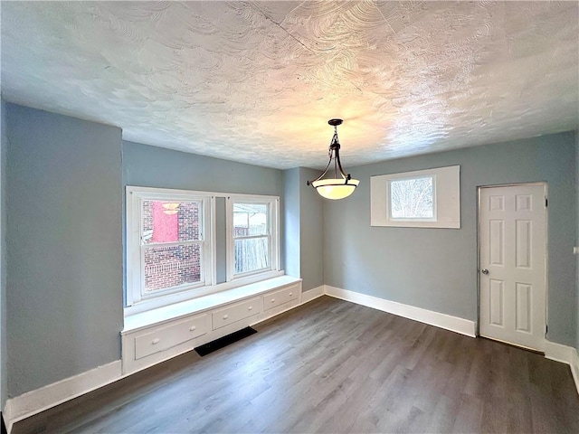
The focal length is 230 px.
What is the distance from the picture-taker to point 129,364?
7.85 ft

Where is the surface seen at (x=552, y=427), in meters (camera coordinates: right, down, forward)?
(2.01, 1.61, 1.78)

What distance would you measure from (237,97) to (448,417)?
3.02 metres

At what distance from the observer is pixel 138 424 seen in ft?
5.94

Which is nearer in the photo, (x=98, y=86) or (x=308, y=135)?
(x=98, y=86)

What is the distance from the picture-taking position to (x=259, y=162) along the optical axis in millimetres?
3893

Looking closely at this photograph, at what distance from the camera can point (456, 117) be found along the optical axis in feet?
6.98

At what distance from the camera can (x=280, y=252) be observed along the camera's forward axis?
4.49 meters

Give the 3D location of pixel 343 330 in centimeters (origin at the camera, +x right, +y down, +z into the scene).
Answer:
(76, 161, 331)

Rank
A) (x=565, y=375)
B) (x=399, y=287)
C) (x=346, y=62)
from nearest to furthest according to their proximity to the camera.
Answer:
(x=346, y=62), (x=565, y=375), (x=399, y=287)

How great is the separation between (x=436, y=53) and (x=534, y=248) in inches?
113

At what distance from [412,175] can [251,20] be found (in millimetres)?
3339

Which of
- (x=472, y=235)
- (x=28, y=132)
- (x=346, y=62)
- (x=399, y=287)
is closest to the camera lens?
(x=346, y=62)

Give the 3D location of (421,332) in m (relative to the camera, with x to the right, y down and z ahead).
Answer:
(1.84, 1.61, 3.26)

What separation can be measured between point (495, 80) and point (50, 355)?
13.1 feet

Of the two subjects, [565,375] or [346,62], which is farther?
[565,375]

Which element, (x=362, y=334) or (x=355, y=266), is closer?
(x=362, y=334)

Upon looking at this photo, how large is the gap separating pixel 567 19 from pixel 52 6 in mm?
2214

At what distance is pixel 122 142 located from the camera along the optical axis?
8.61ft

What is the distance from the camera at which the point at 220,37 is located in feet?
3.75

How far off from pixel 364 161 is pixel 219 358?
11.6ft

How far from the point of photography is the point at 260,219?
14.1ft

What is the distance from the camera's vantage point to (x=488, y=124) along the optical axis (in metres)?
2.31
